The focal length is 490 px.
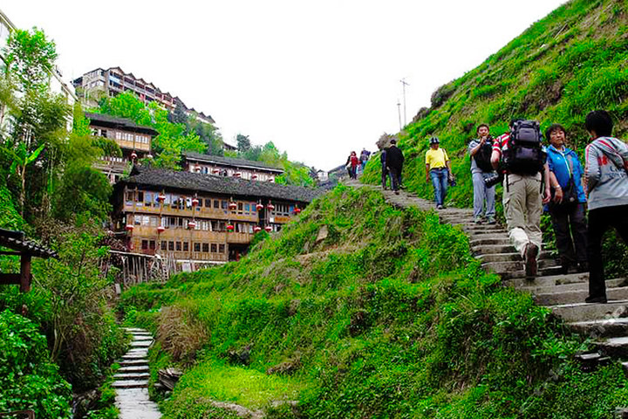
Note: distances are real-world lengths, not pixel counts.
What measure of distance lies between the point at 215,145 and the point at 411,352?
76.0m

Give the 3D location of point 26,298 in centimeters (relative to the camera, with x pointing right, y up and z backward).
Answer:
(-593, -185, -1018)

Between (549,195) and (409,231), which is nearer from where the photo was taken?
(549,195)

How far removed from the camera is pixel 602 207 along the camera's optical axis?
15.4 ft

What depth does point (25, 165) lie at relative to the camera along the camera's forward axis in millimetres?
25656

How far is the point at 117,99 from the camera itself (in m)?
65.2

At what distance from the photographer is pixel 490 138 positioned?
916 centimetres

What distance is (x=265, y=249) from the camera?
18.9 metres

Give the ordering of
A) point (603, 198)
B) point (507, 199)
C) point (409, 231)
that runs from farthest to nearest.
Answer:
point (409, 231)
point (507, 199)
point (603, 198)

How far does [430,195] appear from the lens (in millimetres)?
13641

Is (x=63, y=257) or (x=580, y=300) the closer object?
(x=580, y=300)

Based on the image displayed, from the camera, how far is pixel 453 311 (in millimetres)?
5844

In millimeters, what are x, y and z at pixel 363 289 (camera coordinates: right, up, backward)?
(870, -1409, -8703)

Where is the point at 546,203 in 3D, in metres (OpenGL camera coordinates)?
(3.11, 0.08, -6.59)

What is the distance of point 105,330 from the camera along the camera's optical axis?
13961mm

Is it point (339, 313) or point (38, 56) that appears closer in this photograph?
point (339, 313)

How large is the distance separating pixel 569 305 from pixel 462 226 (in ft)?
13.5

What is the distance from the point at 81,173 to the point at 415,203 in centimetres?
2386

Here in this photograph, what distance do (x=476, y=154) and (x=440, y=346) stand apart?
4460 millimetres

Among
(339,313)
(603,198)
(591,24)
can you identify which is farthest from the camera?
(591,24)

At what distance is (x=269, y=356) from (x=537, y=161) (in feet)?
21.3

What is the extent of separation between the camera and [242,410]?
23.5 ft

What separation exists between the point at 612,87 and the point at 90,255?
12563 mm
